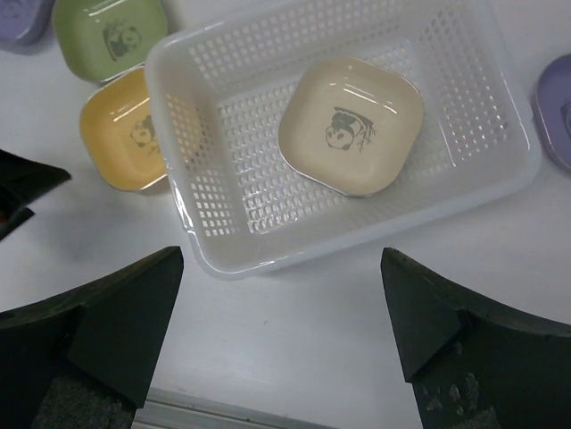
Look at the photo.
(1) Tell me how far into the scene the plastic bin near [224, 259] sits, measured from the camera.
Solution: 353 mm
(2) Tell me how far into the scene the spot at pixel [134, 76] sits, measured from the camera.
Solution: 450 mm
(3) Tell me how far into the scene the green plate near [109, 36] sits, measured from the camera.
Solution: 481 mm
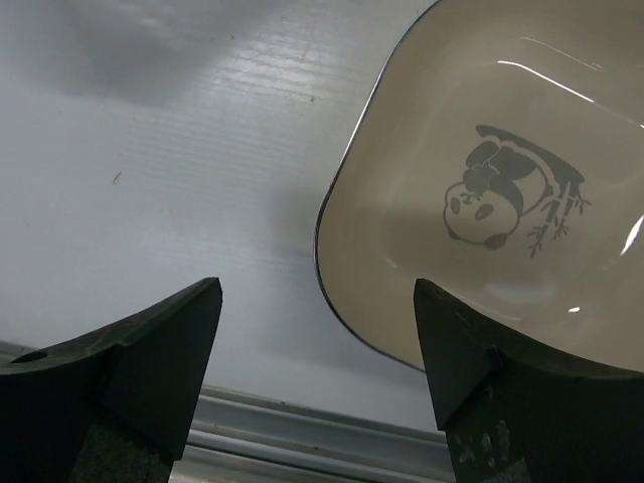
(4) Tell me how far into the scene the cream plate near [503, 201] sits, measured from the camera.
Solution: 168 mm
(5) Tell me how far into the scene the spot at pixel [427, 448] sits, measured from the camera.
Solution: 218 mm
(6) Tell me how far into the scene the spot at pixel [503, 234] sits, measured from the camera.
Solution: 173 mm
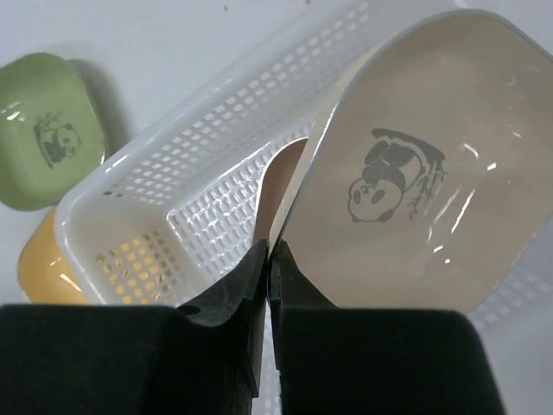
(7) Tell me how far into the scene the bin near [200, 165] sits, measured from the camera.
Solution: 323 mm
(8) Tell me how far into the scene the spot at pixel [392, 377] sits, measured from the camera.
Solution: 30 mm
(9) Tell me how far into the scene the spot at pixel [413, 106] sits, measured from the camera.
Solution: 170 mm
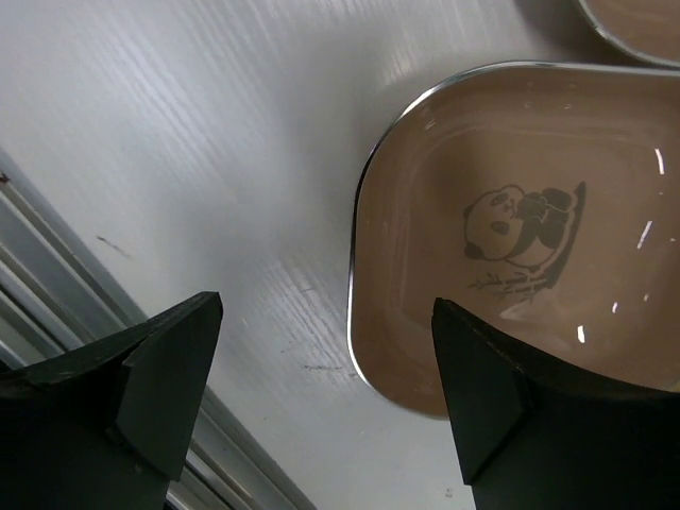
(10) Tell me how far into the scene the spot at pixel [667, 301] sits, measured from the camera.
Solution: 175 mm
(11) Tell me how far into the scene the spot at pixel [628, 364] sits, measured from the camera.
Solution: 184 mm
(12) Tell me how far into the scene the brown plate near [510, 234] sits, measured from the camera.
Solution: 185 mm
